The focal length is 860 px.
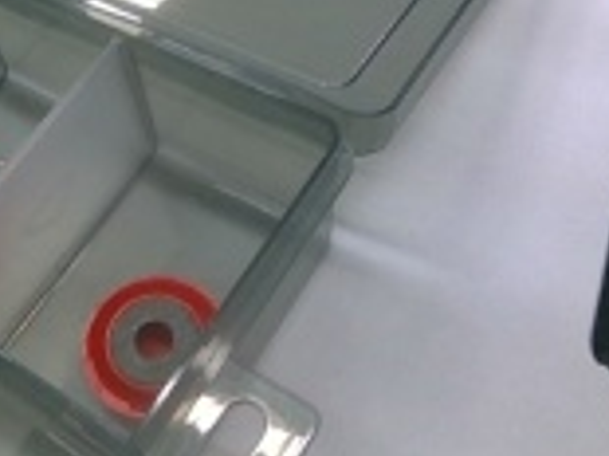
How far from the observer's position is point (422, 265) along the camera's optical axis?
7.27 inches

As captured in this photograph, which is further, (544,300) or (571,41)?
(571,41)

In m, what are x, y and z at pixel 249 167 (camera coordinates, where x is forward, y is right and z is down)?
(0.194, -0.013, -0.014)

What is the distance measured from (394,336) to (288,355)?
2.1 cm

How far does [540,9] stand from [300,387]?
0.355 ft

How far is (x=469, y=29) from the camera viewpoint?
0.211 metres

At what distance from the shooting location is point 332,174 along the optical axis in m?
0.151

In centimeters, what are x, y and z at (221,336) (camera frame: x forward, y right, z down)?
(13.8, -1.3, 1.7)

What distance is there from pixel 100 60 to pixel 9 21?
46mm

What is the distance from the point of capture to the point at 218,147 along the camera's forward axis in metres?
0.195

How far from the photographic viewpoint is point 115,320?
17.3 cm

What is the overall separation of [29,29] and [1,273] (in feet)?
0.229

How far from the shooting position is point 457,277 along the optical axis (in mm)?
183

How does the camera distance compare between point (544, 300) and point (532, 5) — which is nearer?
point (544, 300)

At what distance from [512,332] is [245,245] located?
0.054 metres

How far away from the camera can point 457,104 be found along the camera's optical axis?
203 millimetres

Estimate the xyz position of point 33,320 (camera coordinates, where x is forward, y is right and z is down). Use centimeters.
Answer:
(17.8, -5.8, 2.0)

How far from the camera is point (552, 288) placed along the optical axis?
0.597 ft

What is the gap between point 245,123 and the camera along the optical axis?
0.168 metres

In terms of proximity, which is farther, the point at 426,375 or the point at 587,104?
the point at 587,104

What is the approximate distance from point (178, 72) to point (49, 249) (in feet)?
0.152
